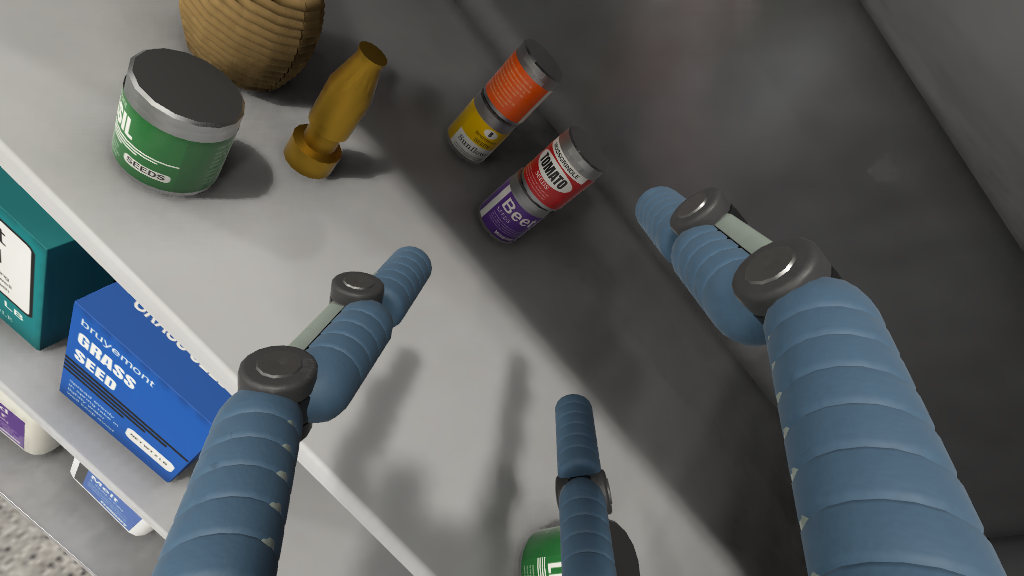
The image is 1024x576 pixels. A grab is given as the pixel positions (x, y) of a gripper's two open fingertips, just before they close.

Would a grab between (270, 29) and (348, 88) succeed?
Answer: No

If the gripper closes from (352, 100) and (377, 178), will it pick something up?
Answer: No

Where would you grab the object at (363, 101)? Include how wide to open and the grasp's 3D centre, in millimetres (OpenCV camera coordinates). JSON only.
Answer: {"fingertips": [[309, 65], [383, 118]], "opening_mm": 50, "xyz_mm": [-102, -121, 282]}

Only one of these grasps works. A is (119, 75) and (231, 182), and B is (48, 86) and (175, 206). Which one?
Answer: A

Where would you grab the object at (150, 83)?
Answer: [[89, 96], [251, 157]]

